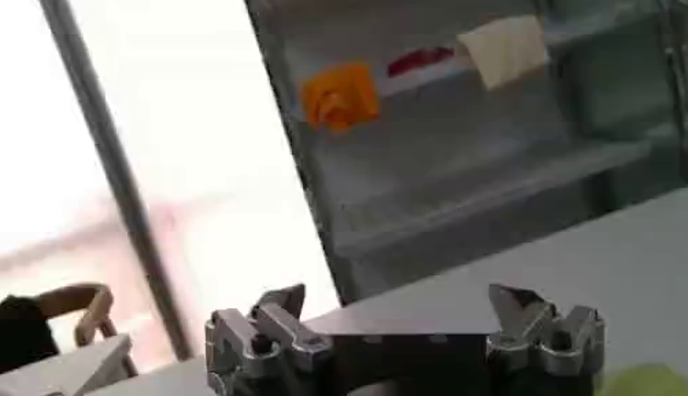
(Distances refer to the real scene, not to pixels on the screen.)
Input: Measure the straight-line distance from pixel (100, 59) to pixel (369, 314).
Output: About 1.55 metres.
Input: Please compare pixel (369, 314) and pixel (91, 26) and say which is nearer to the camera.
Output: Pixel (369, 314).
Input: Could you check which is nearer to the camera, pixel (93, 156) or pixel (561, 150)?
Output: Pixel (561, 150).
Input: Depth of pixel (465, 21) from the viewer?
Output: About 1.49 metres.
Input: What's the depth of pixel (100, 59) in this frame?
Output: About 1.66 metres.
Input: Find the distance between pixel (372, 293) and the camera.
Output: About 1.56 metres.
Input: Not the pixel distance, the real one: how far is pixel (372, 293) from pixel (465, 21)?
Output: About 0.98 metres.
